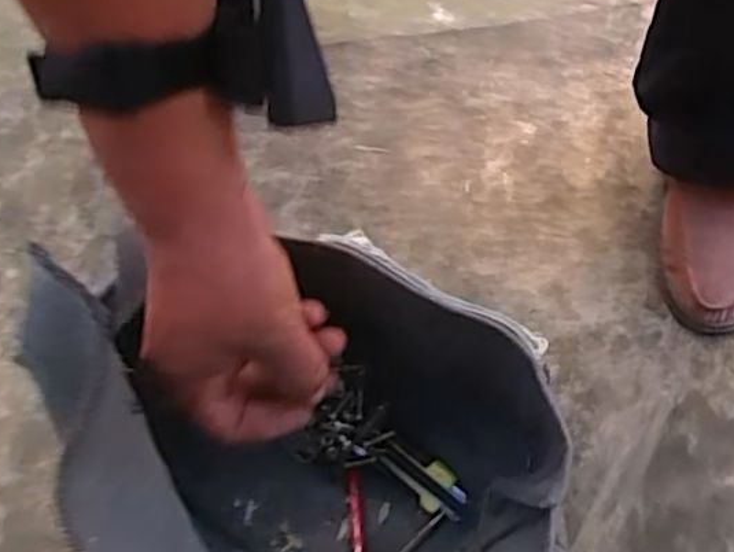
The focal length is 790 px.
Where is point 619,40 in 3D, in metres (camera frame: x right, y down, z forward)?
(0.256, -0.237, 0.757)

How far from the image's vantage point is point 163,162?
0.331 meters

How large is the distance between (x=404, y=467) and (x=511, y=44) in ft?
1.436

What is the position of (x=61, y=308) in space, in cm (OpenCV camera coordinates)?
(-13.4, 1.3, 38.5)

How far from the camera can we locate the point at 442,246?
656mm

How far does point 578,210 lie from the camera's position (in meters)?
0.656

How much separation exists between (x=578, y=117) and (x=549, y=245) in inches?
5.93

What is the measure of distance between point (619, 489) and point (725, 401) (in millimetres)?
104

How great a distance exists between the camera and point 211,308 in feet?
1.226

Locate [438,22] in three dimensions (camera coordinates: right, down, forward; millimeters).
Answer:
(76, -255, 782)

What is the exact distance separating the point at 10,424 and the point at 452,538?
333 millimetres

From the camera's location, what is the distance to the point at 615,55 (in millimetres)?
749

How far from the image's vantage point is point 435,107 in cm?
72.6

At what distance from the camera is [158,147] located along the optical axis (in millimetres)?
328

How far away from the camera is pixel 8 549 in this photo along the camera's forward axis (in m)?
0.580

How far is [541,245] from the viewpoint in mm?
645
